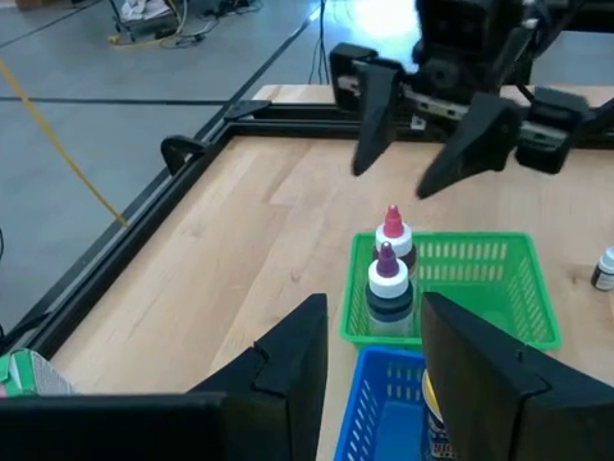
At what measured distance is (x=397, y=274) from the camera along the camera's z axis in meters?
0.274

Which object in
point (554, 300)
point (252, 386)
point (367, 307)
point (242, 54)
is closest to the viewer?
point (252, 386)

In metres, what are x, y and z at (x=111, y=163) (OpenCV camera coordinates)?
(-1.094, -0.377, 2.401)

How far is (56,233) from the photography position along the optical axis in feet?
6.521

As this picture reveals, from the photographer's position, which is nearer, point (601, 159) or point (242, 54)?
point (601, 159)

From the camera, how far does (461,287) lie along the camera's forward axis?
14.52 inches

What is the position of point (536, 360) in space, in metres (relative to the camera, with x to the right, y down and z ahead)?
(0.038, 0.021, 0.065)

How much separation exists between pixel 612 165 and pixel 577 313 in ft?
0.759

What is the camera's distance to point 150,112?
2.822 m

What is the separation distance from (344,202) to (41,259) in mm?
1833

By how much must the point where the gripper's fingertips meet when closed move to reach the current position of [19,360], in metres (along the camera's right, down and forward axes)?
(-0.183, 0.055, 0.140)

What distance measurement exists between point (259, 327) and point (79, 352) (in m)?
0.171

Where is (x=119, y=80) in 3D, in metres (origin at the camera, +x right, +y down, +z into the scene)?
(-1.468, -1.181, 3.350)

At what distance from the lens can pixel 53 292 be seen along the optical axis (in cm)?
169.6

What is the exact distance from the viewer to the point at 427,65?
0.927ft

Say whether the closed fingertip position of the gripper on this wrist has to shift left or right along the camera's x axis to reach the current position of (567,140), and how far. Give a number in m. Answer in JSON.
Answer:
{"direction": "right", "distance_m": 0.144}

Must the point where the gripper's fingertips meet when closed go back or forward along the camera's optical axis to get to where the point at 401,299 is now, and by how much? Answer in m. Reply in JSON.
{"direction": "forward", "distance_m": 0.171}

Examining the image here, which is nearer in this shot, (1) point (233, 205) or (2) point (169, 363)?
(2) point (169, 363)

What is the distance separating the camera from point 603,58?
2.160 meters

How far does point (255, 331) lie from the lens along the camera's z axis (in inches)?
15.08

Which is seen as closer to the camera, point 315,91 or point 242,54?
point 315,91

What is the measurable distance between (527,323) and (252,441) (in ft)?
1.047

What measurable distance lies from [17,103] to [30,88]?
24.1 cm

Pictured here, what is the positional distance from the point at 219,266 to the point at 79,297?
0.139 meters

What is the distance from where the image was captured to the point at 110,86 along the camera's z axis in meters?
3.288

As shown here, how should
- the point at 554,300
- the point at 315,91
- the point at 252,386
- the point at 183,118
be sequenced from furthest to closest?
the point at 183,118, the point at 315,91, the point at 554,300, the point at 252,386

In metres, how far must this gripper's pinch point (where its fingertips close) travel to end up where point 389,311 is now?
0.183
